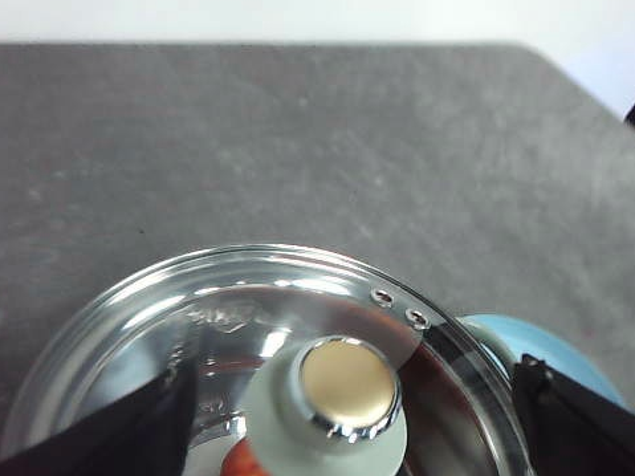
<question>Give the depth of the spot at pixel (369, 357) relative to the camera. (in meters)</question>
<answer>0.246</answer>
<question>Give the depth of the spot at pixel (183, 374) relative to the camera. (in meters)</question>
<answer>0.122</answer>
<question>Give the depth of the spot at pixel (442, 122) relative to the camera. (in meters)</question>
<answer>0.804</answer>
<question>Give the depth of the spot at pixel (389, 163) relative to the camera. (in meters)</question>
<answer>0.699</answer>
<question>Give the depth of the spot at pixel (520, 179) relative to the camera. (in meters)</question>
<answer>0.756</answer>
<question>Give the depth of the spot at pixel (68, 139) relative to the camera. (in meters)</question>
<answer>0.576</answer>
